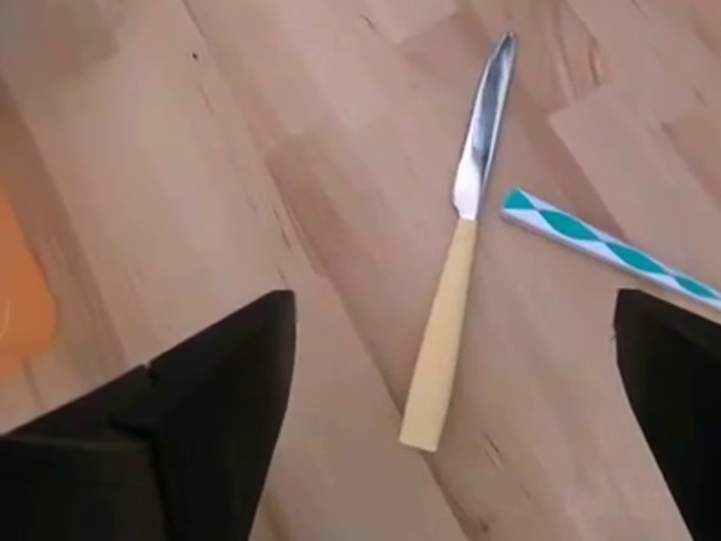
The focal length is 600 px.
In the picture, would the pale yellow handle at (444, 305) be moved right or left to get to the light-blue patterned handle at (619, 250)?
right
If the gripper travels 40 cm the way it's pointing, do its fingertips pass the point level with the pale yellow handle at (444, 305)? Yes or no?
Yes
